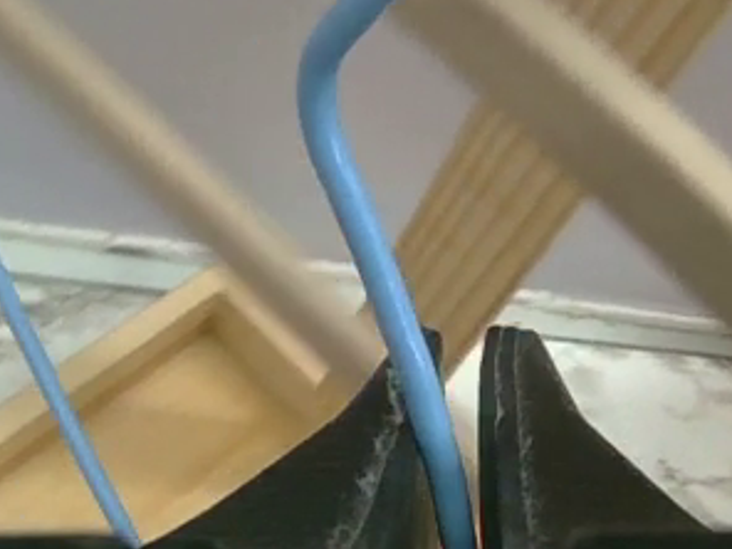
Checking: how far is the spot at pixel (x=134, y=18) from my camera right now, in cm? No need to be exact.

I'd estimate 49 centimeters.

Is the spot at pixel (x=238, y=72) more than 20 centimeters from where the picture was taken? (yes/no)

yes

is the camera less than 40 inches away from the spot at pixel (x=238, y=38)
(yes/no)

yes

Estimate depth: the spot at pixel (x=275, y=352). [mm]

The spot at pixel (x=275, y=352) sits about 587 millimeters away.

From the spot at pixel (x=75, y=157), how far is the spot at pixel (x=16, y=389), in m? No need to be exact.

approx 0.12 meters

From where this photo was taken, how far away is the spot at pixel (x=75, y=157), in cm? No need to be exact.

Somewhere near 58 centimeters.

